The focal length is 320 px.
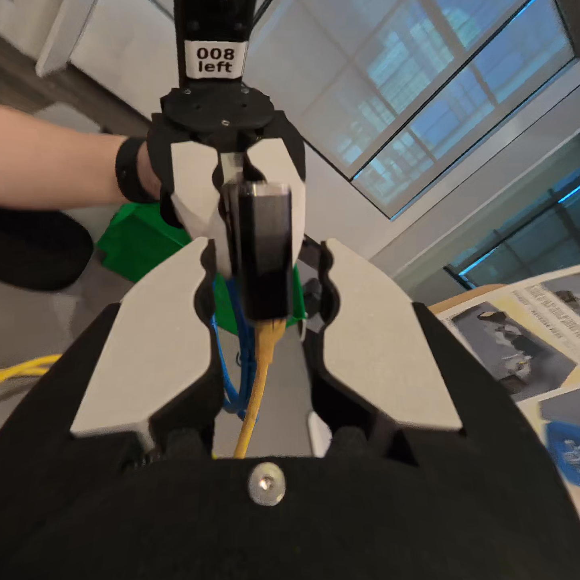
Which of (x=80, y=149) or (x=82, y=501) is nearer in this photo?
(x=82, y=501)

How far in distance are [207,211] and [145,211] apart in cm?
41.2

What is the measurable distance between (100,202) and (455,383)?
0.35 metres

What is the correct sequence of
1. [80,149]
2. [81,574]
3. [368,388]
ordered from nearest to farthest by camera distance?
[81,574] → [368,388] → [80,149]

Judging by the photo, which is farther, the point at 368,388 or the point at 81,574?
the point at 368,388

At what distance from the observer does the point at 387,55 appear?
2.54 metres

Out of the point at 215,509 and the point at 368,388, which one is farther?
the point at 368,388

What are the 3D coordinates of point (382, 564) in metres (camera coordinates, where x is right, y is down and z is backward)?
(0.012, 0.035, -0.047)

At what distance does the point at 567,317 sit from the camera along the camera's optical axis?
40.2cm

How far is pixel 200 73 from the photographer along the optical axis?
19.9 cm

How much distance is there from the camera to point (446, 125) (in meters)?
3.03

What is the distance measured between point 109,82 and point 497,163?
11.537 ft

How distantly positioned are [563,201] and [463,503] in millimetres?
5024

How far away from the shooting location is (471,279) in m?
4.47

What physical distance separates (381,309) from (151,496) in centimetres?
6.7

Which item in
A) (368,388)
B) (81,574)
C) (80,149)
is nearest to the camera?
(81,574)

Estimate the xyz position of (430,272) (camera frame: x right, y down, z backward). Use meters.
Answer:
(1.508, -0.215, -3.595)

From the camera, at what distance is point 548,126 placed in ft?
9.53

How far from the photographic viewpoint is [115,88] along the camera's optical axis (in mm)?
2299

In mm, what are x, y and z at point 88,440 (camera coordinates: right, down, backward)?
(-38, 28, -61)

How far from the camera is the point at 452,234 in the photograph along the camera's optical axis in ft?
11.31

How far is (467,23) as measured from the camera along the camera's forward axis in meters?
2.48

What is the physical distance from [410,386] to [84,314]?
382 mm
